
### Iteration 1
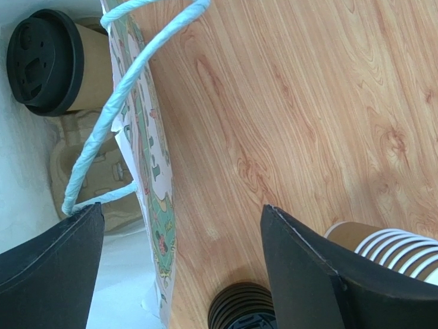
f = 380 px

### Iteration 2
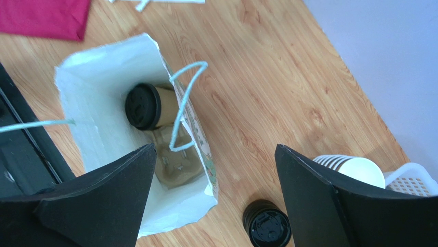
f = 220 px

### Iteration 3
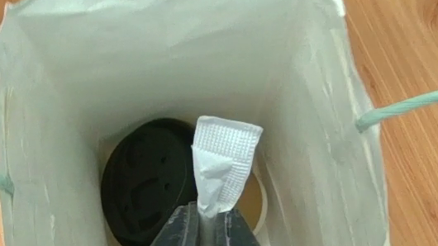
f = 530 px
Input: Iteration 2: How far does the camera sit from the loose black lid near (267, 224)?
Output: The depth is 45.9 centimeters.
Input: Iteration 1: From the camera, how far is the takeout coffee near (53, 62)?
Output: The takeout coffee near (53, 62) sits about 29.2 centimeters away.
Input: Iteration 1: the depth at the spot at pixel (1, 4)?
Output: It's roughly 26.9 centimeters from the lens.
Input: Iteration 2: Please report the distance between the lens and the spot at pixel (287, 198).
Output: 12.4 centimeters.
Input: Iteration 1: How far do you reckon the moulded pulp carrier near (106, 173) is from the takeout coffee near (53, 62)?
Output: They're about 15.7 centimeters apart.
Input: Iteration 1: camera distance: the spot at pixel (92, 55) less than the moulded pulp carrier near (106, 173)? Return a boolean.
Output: true
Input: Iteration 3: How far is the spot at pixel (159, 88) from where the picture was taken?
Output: The spot at pixel (159, 88) sits about 27.4 centimeters away.
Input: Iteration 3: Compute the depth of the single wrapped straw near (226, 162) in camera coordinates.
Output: It's about 15.5 centimeters away.
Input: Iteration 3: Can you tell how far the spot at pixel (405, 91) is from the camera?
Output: Estimated at 50.2 centimeters.
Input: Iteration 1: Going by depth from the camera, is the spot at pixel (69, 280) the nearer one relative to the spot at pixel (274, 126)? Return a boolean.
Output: true
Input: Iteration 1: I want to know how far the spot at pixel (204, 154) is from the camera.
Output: Estimated at 45.7 centimeters.
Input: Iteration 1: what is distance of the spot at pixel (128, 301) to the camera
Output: Looks like 21.6 centimeters.
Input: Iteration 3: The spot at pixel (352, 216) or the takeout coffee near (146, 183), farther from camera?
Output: The takeout coffee near (146, 183) is further.
